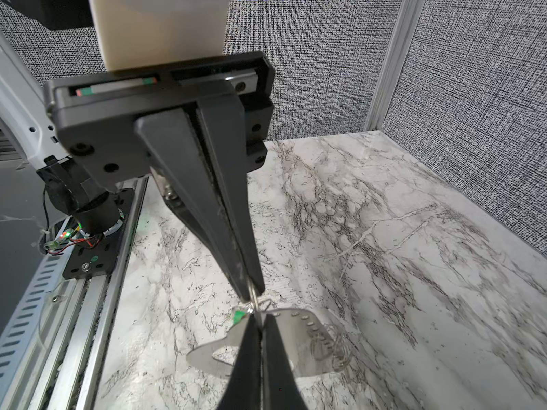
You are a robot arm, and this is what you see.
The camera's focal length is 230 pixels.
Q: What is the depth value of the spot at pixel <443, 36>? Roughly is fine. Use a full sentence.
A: The spot at pixel <443, 36> has a depth from the camera of 57 cm.
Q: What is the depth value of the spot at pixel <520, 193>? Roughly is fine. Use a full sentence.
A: The spot at pixel <520, 193> has a depth from the camera of 48 cm.
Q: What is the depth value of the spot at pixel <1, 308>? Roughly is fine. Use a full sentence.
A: The spot at pixel <1, 308> has a depth from the camera of 31 cm.
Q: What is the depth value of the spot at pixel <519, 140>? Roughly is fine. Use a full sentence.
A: The spot at pixel <519, 140> has a depth from the camera of 47 cm.
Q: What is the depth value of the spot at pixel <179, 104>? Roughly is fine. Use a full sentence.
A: The spot at pixel <179, 104> has a depth from the camera of 9 cm.
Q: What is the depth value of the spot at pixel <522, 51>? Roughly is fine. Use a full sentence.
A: The spot at pixel <522, 51> has a depth from the camera of 44 cm.
